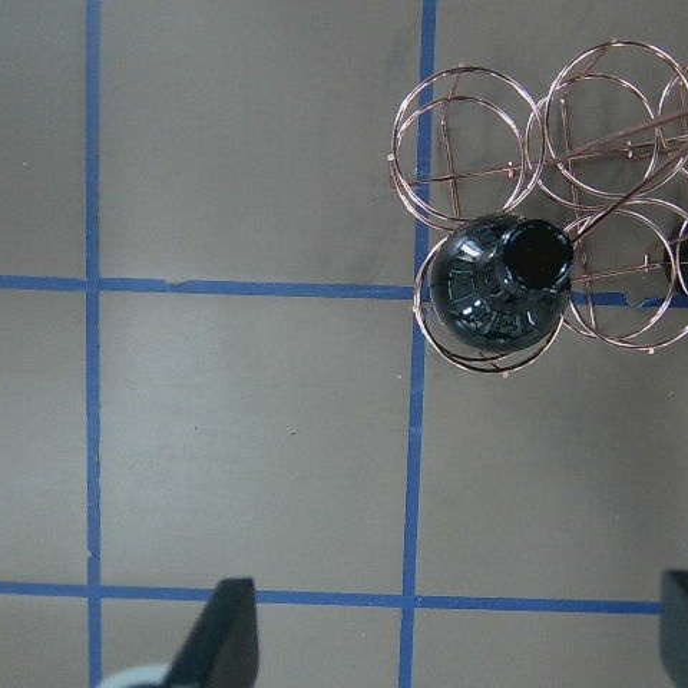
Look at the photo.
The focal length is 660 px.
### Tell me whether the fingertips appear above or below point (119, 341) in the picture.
below

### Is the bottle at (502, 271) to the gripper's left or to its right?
right

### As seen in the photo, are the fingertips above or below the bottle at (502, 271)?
below

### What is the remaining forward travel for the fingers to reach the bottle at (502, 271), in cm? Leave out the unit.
8.7

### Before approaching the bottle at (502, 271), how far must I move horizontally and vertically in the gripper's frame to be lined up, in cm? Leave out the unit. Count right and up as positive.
[2.3, 7.7]

